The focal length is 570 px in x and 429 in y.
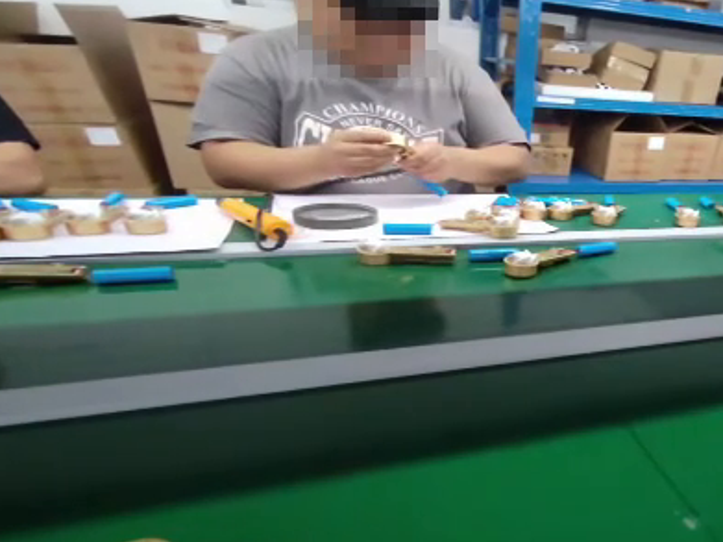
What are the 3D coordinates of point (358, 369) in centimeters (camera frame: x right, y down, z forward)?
(-0.1, 11.0, 52.2)

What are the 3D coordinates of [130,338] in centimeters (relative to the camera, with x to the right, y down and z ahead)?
(-22.4, 9.8, 74.6)

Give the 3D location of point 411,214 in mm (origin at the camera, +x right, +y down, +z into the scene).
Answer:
(77, -115, 933)

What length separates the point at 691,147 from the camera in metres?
2.381

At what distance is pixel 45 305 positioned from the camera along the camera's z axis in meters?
0.775

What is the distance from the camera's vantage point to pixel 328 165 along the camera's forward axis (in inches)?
38.69

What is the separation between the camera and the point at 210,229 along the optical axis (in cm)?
92.2

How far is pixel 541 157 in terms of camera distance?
2.552 m

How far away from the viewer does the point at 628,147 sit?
2343mm

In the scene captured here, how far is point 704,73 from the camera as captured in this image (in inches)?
87.06

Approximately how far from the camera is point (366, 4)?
3.490 feet

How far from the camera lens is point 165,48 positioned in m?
2.159
